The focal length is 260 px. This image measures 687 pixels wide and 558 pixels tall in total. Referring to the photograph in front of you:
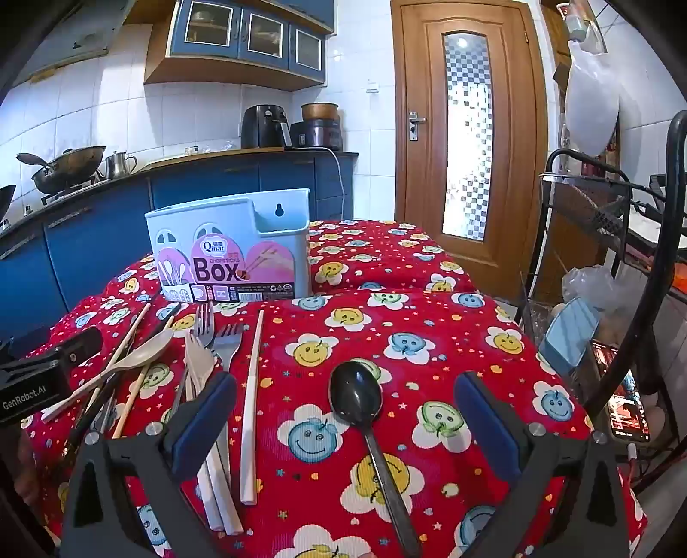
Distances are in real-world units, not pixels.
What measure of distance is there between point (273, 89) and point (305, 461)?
6.454ft

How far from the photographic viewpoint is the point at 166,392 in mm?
148

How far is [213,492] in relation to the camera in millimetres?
89

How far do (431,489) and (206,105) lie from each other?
1.663 metres

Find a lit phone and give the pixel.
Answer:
(627, 408)

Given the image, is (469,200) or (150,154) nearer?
(150,154)

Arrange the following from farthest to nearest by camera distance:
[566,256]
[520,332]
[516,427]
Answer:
1. [566,256]
2. [520,332]
3. [516,427]

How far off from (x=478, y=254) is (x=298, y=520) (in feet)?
5.076

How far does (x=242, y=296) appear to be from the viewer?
265 millimetres

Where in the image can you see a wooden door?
[468, 129]

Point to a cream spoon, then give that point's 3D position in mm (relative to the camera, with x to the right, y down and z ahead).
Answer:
(146, 348), at (-164, 41, 171)

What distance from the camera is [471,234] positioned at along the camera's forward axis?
1.352 meters

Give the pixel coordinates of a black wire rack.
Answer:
(601, 223)

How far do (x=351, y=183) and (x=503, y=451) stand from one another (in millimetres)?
1688

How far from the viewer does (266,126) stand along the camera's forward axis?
3.541ft

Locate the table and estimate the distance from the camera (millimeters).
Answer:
(430, 318), 228 millimeters

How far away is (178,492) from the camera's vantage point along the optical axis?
3.9 cm

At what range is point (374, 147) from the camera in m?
1.406

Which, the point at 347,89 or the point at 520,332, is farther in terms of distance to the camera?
the point at 347,89

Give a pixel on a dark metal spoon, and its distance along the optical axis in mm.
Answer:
(357,397), 135 mm

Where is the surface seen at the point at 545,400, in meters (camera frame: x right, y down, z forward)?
(0.136, 0.069, 0.130)

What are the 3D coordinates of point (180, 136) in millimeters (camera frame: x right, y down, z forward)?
(-840, -830, 963)

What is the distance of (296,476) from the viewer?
10.5 cm
